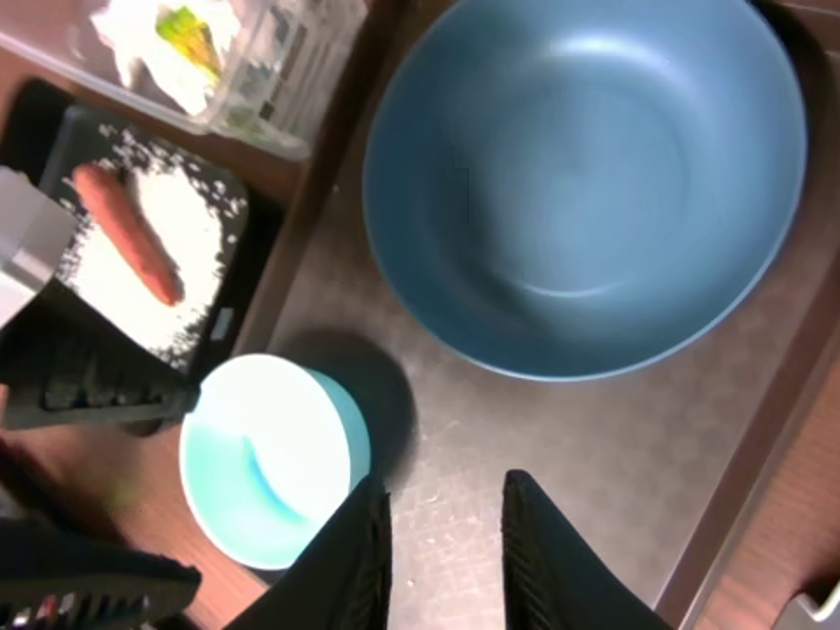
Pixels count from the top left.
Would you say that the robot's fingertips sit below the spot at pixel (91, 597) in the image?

no

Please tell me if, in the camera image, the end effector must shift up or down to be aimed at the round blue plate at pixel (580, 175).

up

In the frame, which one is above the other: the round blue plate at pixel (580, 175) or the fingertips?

the round blue plate at pixel (580, 175)

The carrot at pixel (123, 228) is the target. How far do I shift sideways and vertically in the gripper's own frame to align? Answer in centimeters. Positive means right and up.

-22.5, -4.3

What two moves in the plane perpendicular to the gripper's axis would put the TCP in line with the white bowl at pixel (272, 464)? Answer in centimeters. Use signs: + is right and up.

-10.6, -17.4

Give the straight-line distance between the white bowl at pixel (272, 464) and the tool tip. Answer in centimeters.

30.3

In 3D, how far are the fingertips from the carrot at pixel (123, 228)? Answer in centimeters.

39.5

